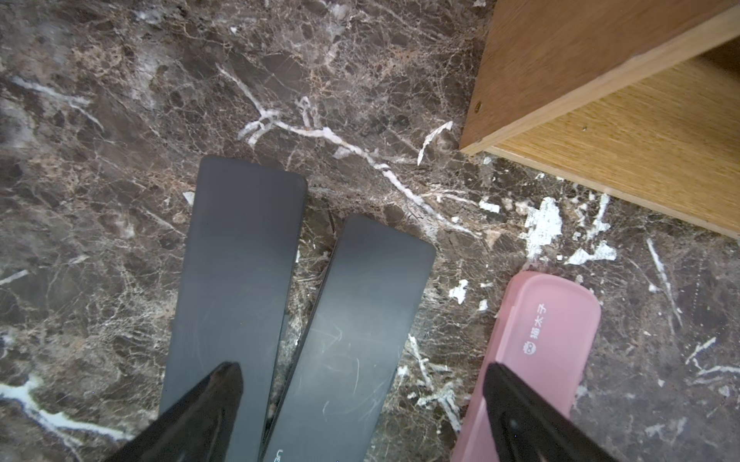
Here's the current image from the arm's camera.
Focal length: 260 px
To bring the tool in line with the pink case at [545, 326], nudge it right.
In the pointing direction, the distance still to close between the jaws and the pink case is 0.084 metres.
